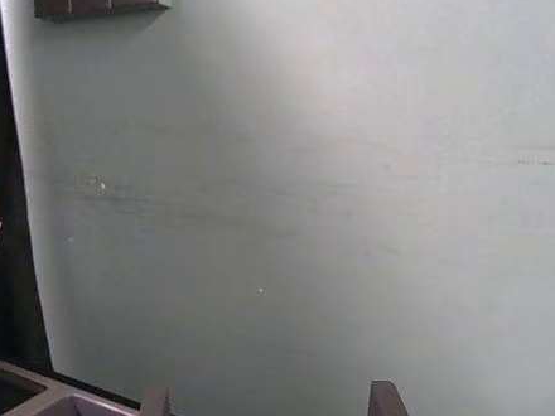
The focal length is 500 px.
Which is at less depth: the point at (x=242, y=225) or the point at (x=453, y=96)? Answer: the point at (x=453, y=96)
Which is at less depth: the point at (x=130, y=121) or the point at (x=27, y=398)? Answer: the point at (x=27, y=398)
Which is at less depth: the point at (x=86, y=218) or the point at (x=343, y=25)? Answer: the point at (x=343, y=25)
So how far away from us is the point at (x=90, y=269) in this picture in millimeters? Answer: approximately 923 mm
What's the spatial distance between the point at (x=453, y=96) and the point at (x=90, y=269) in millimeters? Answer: approximately 692 mm
